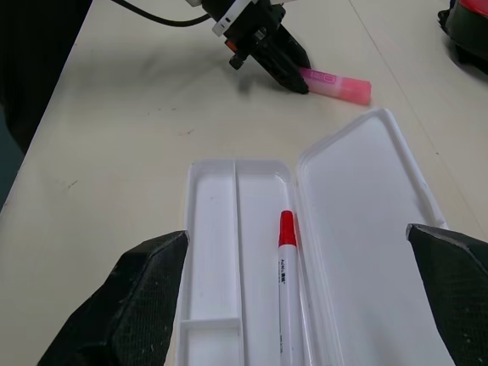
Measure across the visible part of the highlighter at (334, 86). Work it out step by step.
Real size ≈ 7.4 cm
Opposite edges: (305, 80), (370, 94)
Size in pixels = √((370 − 305)² + (94 − 80)²) = 66 px
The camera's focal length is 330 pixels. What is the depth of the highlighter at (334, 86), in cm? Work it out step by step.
Distance = focal length × real size / size in pixels = 330 × 7.4 / 66 = 37.0 cm
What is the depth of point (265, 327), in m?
0.21
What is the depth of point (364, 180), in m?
0.23
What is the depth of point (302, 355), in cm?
20.7
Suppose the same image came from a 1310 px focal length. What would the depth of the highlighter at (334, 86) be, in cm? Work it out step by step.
Distance = focal length × real size / size in pixels = 1310 × 7.4 / 66 = 146.9 cm
